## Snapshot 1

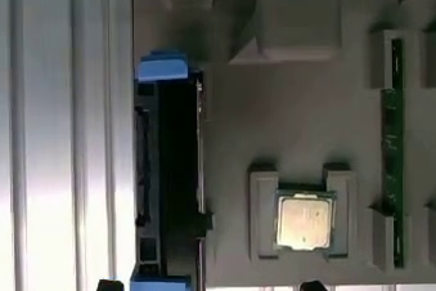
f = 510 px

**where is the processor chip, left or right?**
right

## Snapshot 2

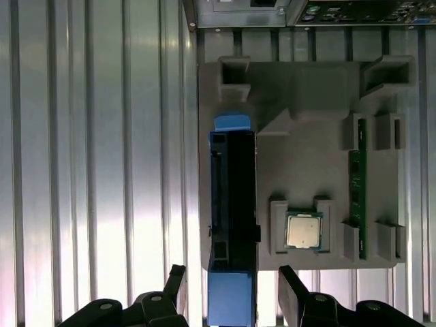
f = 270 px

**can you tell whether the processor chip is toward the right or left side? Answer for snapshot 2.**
right

